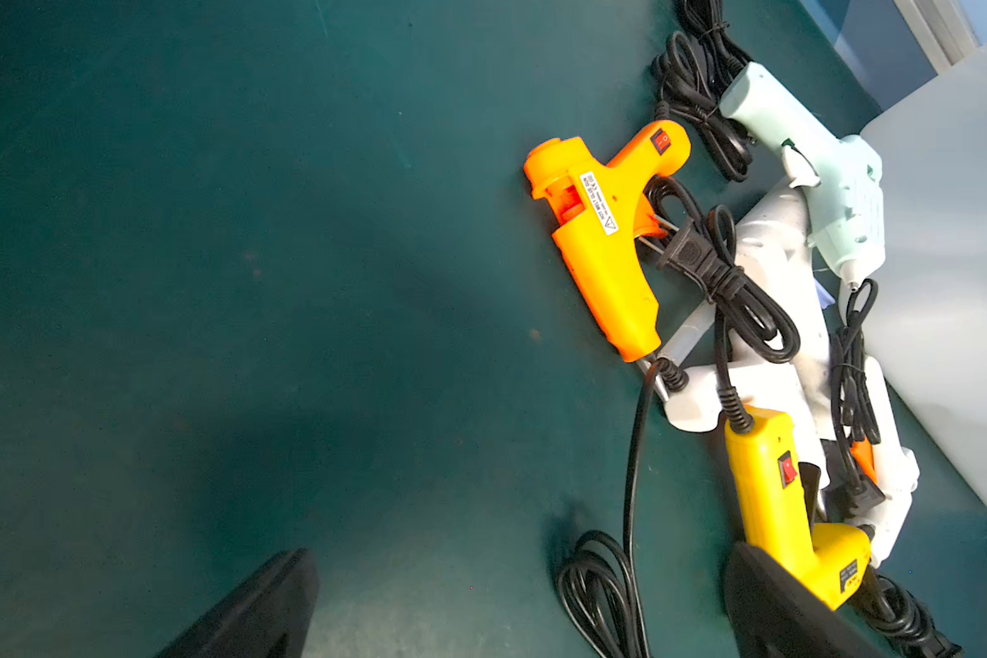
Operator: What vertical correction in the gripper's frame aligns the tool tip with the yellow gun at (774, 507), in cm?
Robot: 7.4 cm down.
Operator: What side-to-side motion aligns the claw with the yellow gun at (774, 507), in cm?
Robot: 11.1 cm right.
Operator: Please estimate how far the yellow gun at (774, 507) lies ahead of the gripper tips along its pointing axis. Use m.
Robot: 0.069 m.
